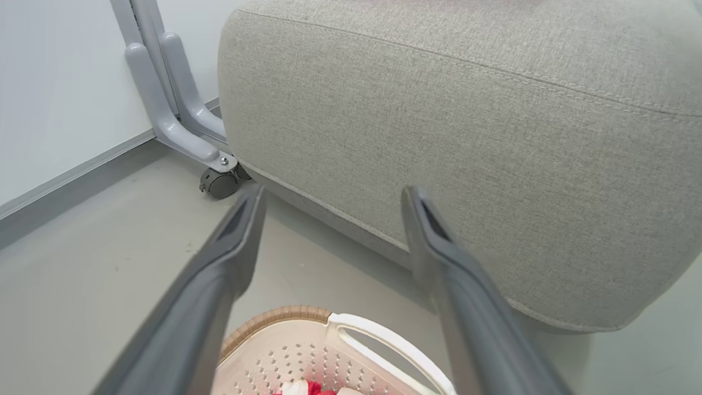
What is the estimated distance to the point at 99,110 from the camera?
52.6 cm

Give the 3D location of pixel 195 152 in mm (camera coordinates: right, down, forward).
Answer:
(-279, -81, 587)

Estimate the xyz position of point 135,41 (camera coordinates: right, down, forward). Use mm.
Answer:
(-366, -266, 531)

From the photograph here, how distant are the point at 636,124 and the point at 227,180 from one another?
0.546 m

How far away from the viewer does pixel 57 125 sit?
18.88 inches

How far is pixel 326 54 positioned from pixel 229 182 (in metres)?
0.347

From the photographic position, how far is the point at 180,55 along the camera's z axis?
0.600 meters

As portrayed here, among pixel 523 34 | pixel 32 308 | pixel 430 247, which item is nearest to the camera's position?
pixel 430 247

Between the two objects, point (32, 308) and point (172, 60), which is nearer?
point (32, 308)

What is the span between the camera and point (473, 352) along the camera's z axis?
65 mm

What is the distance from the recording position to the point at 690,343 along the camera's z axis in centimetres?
45.6

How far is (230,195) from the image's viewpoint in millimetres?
607

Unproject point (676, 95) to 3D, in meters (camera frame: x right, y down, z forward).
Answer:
(0.230, -0.072, 0.244)

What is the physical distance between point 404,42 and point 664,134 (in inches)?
8.06

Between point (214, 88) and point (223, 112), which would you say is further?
point (214, 88)

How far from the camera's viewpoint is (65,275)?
1.530 ft

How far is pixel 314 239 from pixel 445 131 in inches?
12.27

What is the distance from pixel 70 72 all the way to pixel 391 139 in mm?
506

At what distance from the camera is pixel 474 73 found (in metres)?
0.280

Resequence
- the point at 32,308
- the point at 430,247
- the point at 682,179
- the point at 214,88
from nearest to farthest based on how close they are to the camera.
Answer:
1. the point at 430,247
2. the point at 682,179
3. the point at 32,308
4. the point at 214,88

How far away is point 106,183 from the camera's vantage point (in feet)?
1.989

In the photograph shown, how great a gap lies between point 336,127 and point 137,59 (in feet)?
1.390
